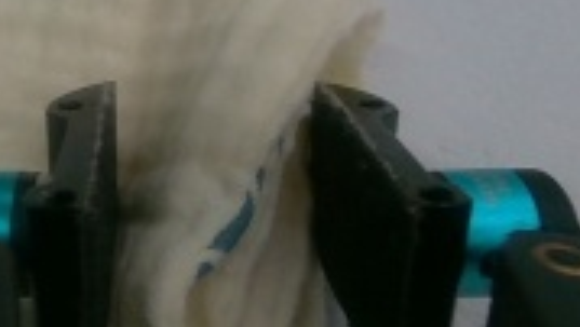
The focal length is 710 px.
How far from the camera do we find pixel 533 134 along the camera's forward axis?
0.123 meters

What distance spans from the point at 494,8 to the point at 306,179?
2.39 inches

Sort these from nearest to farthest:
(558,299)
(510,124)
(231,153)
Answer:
(558,299)
(231,153)
(510,124)

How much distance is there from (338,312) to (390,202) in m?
0.023

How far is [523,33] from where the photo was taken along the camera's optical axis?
133 millimetres

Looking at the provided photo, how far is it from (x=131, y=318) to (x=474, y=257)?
0.037 m

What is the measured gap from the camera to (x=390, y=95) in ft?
0.404

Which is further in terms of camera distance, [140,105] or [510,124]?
[510,124]

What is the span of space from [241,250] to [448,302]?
2.4 centimetres

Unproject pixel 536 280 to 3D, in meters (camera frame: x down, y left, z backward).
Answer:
(0.010, -0.021, -0.069)

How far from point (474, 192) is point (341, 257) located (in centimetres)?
1.7

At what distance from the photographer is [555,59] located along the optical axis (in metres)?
0.130

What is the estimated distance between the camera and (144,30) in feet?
0.331

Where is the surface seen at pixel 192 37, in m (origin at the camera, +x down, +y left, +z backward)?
(-0.018, 0.014, -0.099)

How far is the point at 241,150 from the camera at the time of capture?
9.0 centimetres

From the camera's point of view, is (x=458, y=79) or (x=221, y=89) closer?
(x=221, y=89)

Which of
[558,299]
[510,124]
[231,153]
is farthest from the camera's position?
[510,124]

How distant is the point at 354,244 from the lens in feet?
0.273

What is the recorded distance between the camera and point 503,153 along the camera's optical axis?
12.1 cm

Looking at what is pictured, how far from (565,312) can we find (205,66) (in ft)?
0.171

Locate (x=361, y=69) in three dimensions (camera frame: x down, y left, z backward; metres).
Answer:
(-0.016, -0.011, -0.119)

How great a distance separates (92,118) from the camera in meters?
0.081
